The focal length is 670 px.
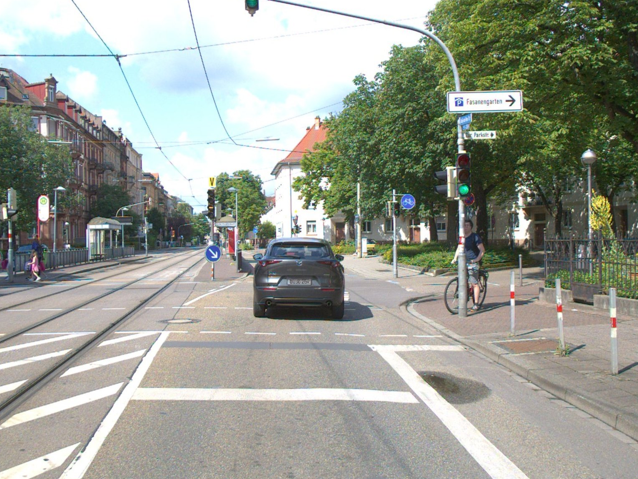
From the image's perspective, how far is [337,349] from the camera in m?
9.38

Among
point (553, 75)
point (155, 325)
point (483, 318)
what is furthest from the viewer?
point (553, 75)

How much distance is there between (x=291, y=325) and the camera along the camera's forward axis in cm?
1183

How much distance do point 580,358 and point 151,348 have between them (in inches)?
219

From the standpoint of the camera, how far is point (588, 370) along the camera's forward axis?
7.53 m

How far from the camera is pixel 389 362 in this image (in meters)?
8.62

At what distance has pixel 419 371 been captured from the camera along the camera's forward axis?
26.3 ft

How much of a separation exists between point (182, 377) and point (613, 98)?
21.9 metres

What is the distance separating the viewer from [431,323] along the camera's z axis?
42.0 ft

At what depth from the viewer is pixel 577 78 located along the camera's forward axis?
21.4 m

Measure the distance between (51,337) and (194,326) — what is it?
2347 mm

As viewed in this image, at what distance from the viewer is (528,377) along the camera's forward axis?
309 inches

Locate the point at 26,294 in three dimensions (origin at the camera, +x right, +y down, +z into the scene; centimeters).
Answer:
(-846, 152, 1918)

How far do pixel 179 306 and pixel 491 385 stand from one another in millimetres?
9068

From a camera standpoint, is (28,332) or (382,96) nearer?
(28,332)

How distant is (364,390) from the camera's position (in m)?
6.85

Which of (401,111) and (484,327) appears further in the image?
(401,111)

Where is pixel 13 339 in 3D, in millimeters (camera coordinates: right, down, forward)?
(-4698, 1471, 10205)

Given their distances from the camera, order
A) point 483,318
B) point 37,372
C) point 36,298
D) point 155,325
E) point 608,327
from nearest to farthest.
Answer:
1. point 37,372
2. point 608,327
3. point 155,325
4. point 483,318
5. point 36,298

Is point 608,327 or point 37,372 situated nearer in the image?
point 37,372

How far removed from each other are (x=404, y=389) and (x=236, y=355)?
255 cm

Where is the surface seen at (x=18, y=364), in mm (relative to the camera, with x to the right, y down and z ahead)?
(-3670, 1459, 8091)

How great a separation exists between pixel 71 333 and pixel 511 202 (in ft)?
200
